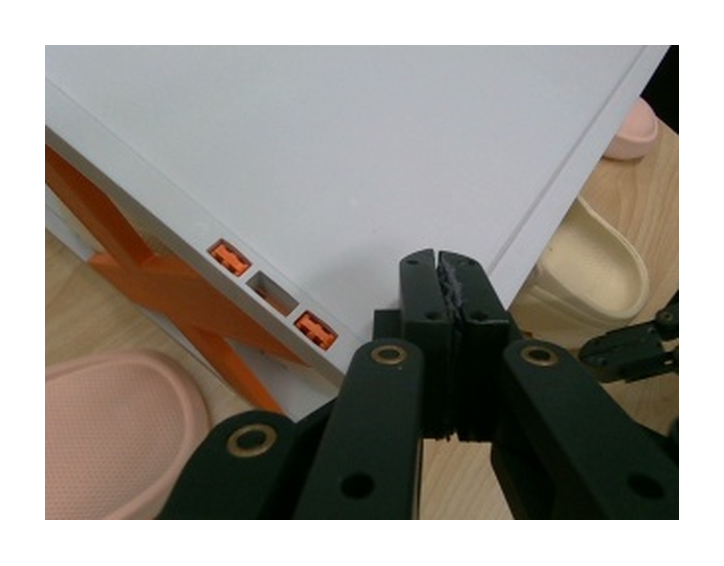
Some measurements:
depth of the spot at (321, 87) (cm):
15
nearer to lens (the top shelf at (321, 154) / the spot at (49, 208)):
top shelf at (321, 154)
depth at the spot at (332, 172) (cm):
13
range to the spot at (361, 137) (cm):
14
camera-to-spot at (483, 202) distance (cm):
15
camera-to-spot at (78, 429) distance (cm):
21
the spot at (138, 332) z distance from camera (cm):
26
